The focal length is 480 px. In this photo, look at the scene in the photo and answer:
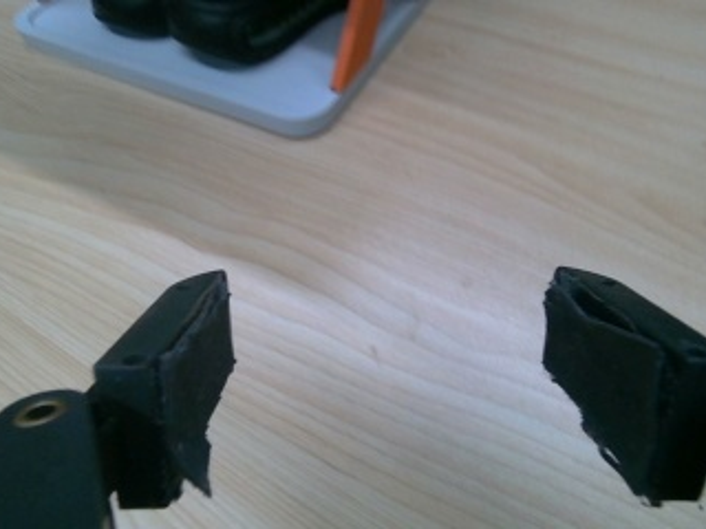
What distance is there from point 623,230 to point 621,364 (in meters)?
0.176

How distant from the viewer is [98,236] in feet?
0.770

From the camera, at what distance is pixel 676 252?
22.1cm

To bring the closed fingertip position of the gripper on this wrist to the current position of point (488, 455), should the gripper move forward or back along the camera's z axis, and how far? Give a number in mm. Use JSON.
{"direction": "forward", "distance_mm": 65}

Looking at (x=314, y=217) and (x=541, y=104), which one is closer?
(x=314, y=217)

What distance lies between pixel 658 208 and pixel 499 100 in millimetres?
104

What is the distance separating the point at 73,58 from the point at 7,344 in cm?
20.0

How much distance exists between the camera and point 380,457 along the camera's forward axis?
178 mm

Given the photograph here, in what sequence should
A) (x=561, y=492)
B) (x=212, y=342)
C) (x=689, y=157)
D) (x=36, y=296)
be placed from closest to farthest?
1. (x=212, y=342)
2. (x=561, y=492)
3. (x=36, y=296)
4. (x=689, y=157)

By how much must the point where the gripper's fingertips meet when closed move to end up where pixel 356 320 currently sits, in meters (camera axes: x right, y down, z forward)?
(-0.007, 0.018, 0.095)

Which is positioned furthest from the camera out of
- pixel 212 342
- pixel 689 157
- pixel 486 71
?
pixel 486 71

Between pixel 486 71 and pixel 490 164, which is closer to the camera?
pixel 490 164

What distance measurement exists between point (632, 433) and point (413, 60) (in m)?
0.274

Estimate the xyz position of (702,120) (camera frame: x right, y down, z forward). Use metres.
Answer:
(0.195, -0.081, 0.267)

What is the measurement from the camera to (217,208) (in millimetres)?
242

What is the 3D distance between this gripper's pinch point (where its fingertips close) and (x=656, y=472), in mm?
61

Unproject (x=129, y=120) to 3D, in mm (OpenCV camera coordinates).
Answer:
(-132, -85, 280)

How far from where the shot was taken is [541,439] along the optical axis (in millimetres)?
179

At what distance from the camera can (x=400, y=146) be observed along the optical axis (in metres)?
0.262

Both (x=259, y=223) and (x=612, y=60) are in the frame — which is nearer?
(x=259, y=223)

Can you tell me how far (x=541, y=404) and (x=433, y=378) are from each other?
42 mm

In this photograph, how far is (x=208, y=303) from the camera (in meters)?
0.088

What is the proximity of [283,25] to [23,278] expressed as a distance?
19.6 centimetres

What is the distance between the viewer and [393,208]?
0.786 feet

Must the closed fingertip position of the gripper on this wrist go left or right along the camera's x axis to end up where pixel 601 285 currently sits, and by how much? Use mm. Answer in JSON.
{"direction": "right", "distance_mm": 39}

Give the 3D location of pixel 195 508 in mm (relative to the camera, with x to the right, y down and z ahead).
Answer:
(-56, 87, 170)

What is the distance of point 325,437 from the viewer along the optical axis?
7.16 inches
